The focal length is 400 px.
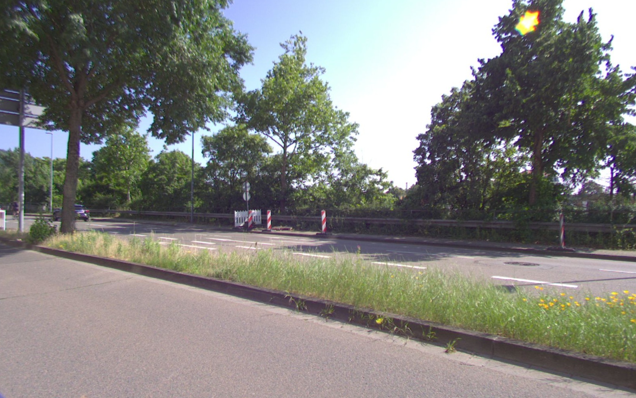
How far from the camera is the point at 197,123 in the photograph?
15266 millimetres

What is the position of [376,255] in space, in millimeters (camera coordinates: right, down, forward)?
(1807, 1719, 12547)

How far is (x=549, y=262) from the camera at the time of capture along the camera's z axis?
1172 cm

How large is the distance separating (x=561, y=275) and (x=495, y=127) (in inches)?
354

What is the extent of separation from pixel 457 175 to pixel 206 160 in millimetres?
21957

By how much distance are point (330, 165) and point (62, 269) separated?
21.5 m

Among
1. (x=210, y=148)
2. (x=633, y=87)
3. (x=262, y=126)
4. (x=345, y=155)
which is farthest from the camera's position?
(x=210, y=148)

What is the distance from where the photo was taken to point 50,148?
51.2 metres

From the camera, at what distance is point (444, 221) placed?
18669 mm

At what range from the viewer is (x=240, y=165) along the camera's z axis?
3392 cm

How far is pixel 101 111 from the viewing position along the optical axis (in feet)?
59.9

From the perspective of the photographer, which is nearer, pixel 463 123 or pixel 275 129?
pixel 463 123

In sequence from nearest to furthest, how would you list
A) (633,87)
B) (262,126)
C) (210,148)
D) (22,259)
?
(22,259) < (633,87) < (262,126) < (210,148)

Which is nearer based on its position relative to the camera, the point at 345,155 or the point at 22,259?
the point at 22,259

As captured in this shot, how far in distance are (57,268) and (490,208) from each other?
19265 mm

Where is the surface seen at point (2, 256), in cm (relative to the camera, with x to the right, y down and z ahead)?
(-924, 163, 1163)

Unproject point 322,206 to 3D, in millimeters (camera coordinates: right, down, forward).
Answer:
(258, 443, 24731)

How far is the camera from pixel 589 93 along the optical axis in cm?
1425

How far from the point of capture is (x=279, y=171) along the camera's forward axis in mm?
29552

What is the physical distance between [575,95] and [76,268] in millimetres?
16530

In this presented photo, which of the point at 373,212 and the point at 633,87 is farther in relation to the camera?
the point at 373,212

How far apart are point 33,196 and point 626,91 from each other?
62.9m

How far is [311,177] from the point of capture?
29.4 metres
